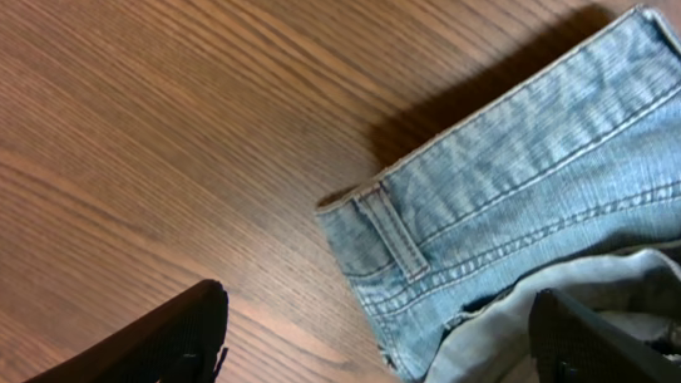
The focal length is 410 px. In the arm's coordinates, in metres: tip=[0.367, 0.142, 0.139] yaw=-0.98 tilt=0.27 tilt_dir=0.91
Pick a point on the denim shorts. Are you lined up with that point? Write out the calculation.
Denim shorts: at (610, 158)
Spot straight below the gripper: (396, 196)
Offset right in the image ≈ 0.089 m
Offset up in the image ≈ 0.020 m
Image right, in the arm's axes = (cos(yaw), sin(yaw)) = (cos(-0.98), sin(-0.98)) = (0.557, -0.830)
Image up, in the arm's axes = (-sin(yaw), cos(yaw)) = (0.830, 0.557)
Move = offset right * image right + offset up * image up = 0.089 * (0.557, -0.830) + 0.020 * (0.830, 0.557) = (0.066, -0.063) m
New position = tip + move = (0.367, 0.142) + (0.066, -0.063) = (0.433, 0.079) m
Distance to move = sqrt(0.066^2 + (-0.063)^2) = 0.091 m
Lined up (within 0.02 m)? 0.091 >= 0.02, so no
